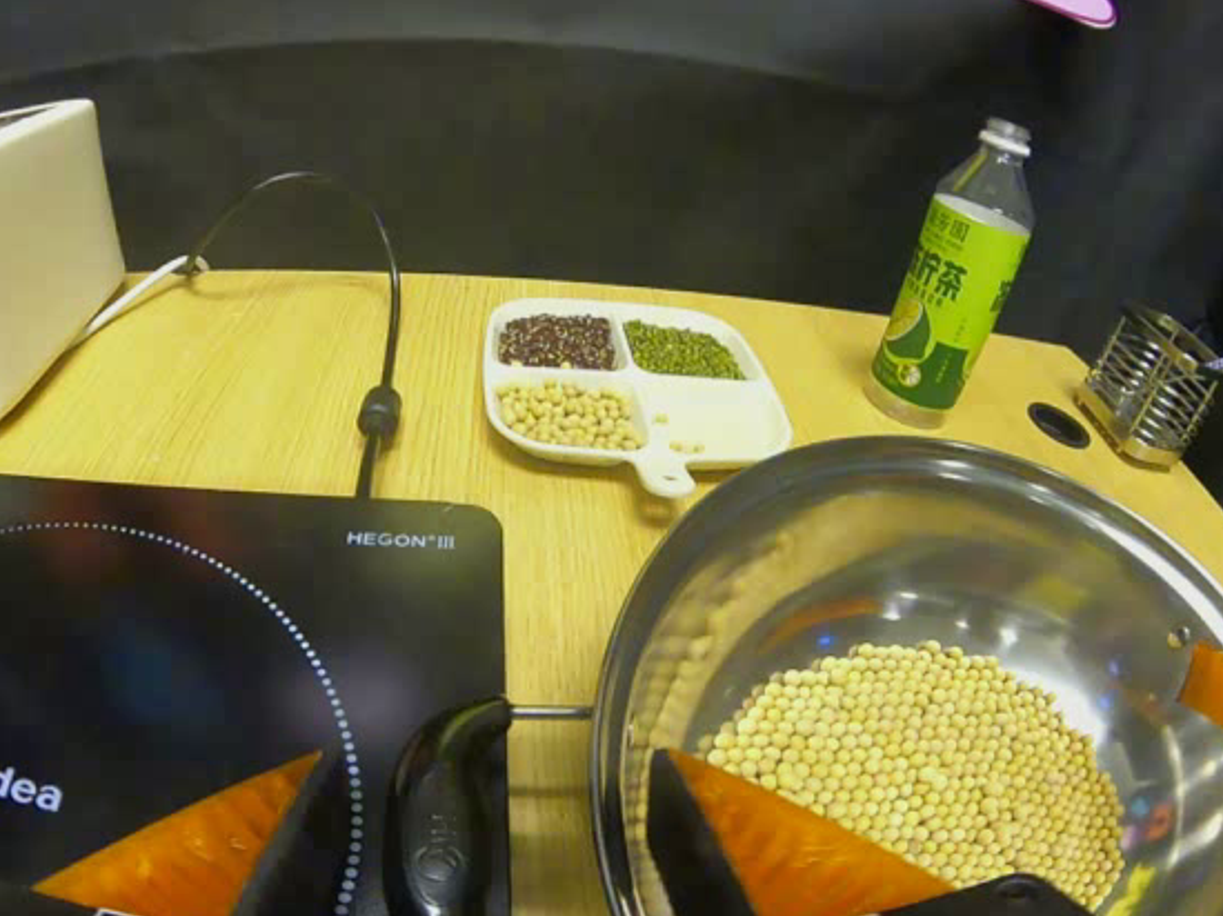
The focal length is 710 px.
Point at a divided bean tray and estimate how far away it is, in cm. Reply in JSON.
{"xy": [639, 381], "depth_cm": 34.3}
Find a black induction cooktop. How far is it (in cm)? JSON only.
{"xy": [83, 681], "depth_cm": 16.0}
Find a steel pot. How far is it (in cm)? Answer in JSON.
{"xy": [883, 548], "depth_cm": 22.2}
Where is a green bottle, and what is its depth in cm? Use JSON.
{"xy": [955, 292], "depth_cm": 31.3}
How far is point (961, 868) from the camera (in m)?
0.150
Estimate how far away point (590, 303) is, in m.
0.404
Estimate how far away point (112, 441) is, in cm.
30.4
